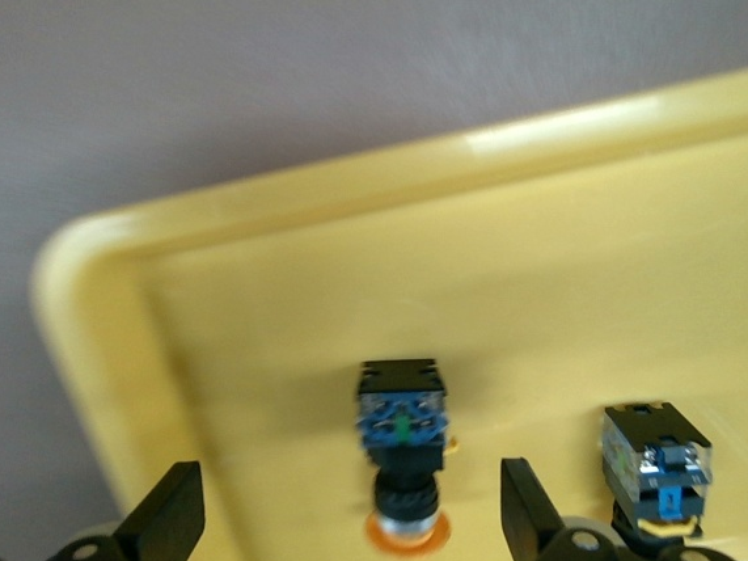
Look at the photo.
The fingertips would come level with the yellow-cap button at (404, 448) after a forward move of four centimetres.
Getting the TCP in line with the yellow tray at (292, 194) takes two centimetres left and nine centimetres up.
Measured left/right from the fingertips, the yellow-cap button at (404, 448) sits two centimetres right.
